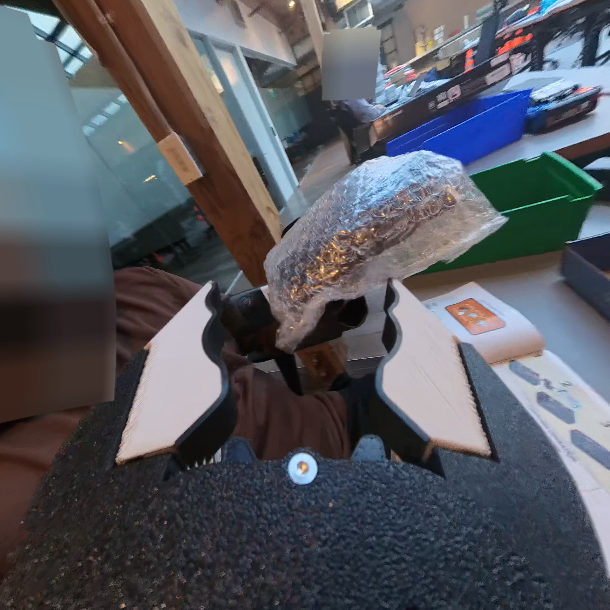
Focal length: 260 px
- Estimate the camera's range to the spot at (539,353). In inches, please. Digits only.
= 12.7
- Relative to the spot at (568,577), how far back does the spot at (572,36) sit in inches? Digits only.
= 129.4
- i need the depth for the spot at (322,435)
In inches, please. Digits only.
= 15.7
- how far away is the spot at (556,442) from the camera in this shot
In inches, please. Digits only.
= 10.1
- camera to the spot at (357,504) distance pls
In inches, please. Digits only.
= 1.8
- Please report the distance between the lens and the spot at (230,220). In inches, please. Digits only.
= 33.4
